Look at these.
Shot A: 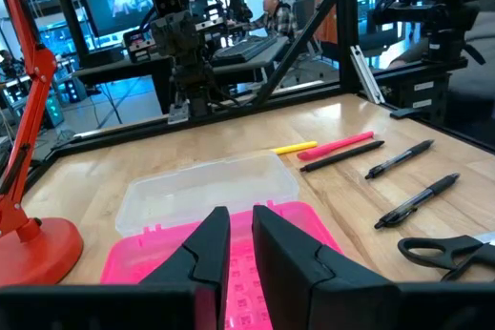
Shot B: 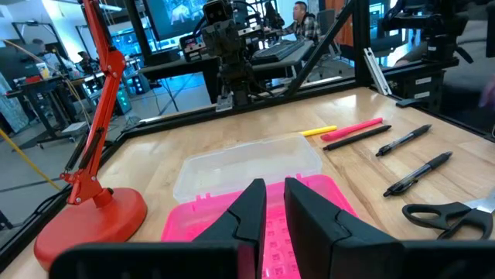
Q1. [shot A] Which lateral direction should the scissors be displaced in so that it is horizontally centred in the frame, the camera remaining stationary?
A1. left

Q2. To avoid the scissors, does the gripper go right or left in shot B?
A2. left

